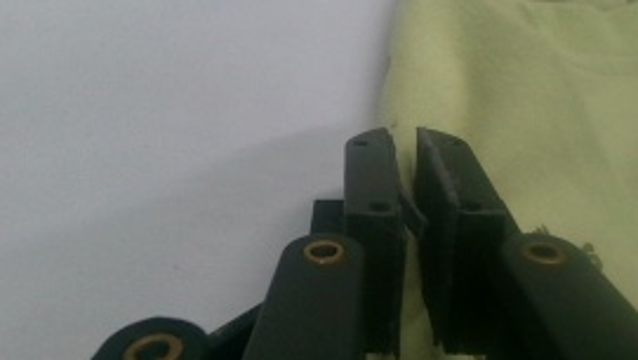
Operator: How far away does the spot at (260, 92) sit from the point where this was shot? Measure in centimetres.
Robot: 12.1
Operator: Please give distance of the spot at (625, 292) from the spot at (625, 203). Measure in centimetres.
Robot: 2.1
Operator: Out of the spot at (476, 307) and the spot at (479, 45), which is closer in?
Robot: spot at (476, 307)
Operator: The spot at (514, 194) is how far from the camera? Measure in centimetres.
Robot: 10.0
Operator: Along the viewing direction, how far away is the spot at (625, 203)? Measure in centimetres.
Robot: 10.8
